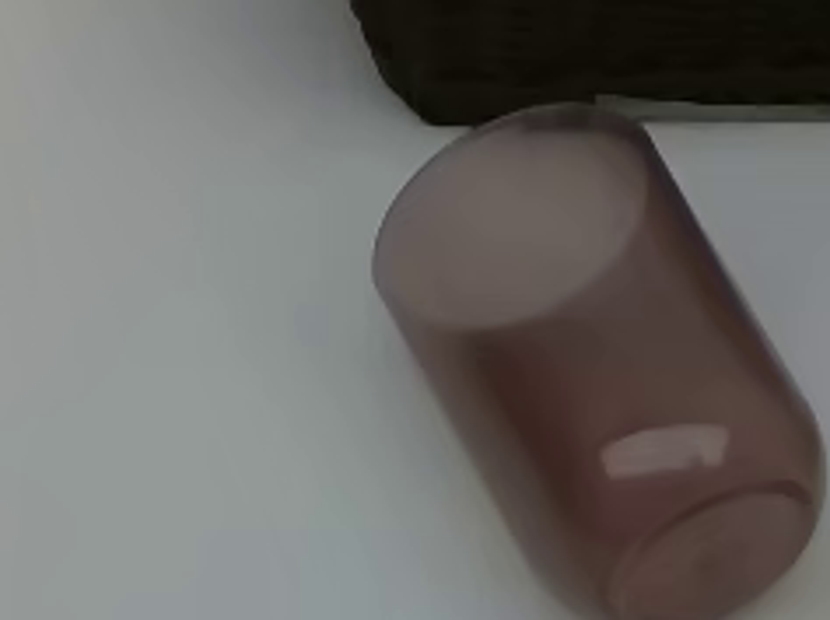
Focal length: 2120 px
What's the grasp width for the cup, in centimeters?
5.5 cm
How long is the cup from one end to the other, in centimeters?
11.3 cm
